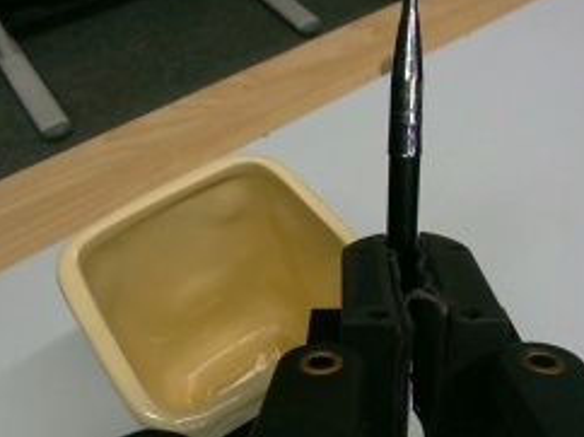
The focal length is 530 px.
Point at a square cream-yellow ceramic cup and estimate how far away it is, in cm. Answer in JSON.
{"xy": [203, 288], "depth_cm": 22.3}
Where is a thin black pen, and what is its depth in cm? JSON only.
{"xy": [401, 129], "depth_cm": 9.9}
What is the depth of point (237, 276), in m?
0.231
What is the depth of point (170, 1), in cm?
160.6
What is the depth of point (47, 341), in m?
0.266
